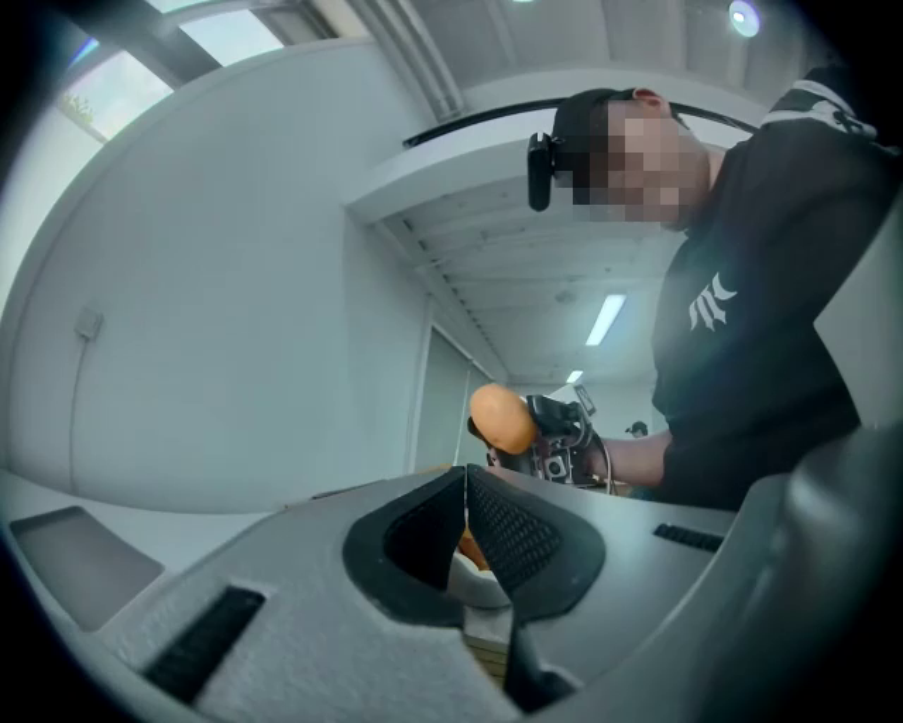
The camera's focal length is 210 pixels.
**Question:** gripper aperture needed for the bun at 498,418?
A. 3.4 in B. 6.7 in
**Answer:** A.

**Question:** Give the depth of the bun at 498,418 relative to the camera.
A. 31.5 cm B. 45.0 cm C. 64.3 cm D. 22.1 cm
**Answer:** D.

